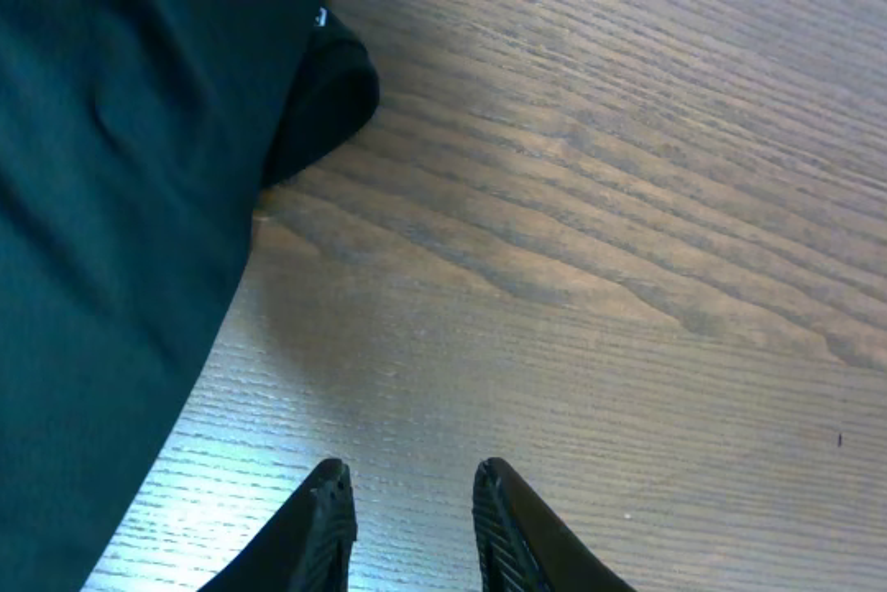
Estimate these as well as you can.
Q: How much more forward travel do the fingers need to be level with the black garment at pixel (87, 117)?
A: That'd be 9.8 centimeters.
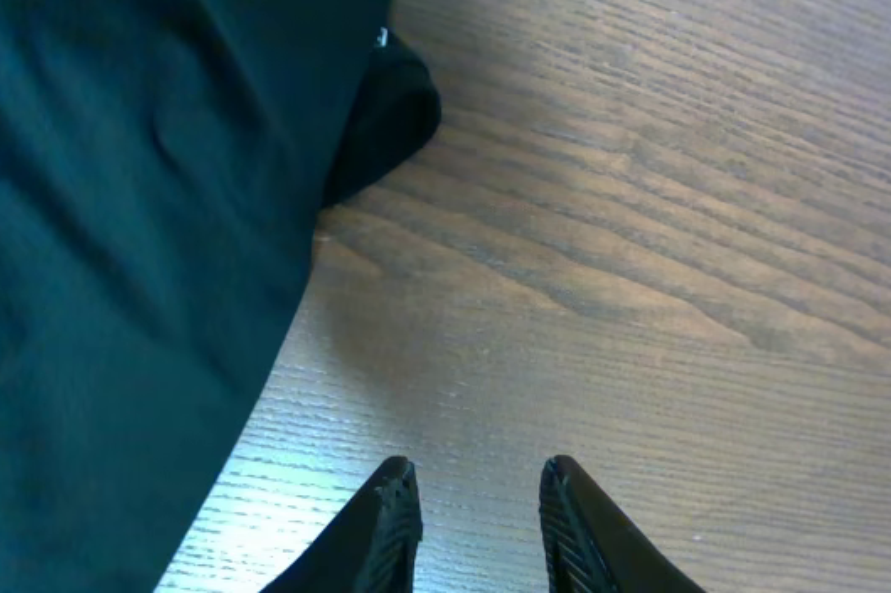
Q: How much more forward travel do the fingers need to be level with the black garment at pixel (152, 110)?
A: That'd be 10.1 centimeters.
